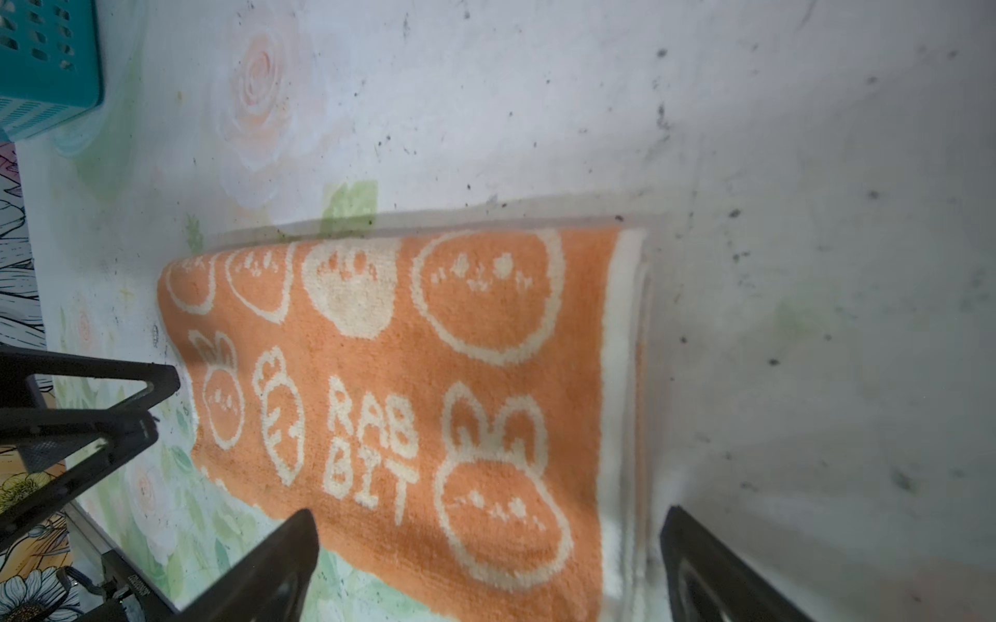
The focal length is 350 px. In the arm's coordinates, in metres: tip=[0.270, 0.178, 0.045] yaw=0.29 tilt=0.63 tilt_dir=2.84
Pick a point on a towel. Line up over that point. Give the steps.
Towel: pixel (410, 410)
Where the gripper would land: (516, 491)
Error right in the image ≈ -0.042 m
Error up in the image ≈ 0.018 m
Image right, in the arm's axes = (cos(yaw), sin(yaw)) = (cos(0.29), sin(0.29)) = (0.958, 0.286)
Image up, in the arm's axes = (-sin(yaw), cos(yaw)) = (-0.286, 0.958)
Move = error right × image right + error up × image up = -0.042 × (0.958, 0.286) + 0.018 × (-0.286, 0.958) = (-0.045, 0.005) m
Goal = tip + move = (0.270, 0.178) + (-0.045, 0.005) = (0.225, 0.183) m
Length of the move = √((-0.045)² + 0.005²) = 0.045 m
Lined up before the move (within 0.02 m)? 0.045 ≥ 0.02, so no
